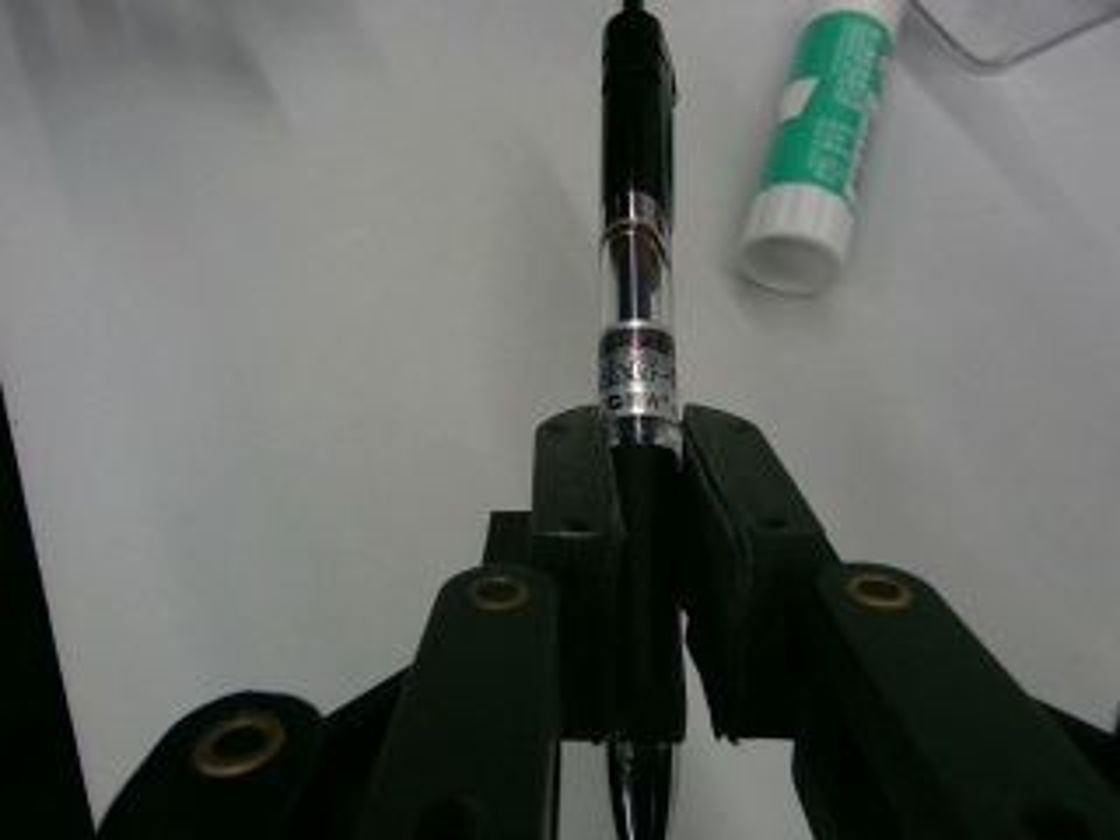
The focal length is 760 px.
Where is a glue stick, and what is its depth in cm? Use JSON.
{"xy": [824, 148], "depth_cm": 18.2}
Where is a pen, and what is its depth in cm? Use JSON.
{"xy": [638, 264], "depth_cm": 9.9}
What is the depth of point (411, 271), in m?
0.21
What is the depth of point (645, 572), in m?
0.09
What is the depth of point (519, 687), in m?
0.06
